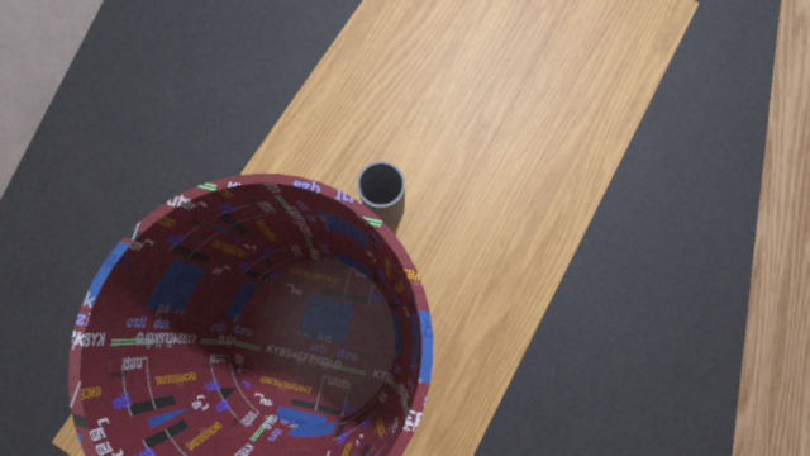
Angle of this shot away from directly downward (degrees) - 13°
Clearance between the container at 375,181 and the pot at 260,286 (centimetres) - 2 cm
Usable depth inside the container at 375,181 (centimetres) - 6 cm
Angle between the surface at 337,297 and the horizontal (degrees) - 0°
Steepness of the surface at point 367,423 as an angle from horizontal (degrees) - 80°
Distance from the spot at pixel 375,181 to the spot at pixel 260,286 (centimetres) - 12 cm
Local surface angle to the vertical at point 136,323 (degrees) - 1°
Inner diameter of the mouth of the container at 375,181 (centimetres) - 3 cm
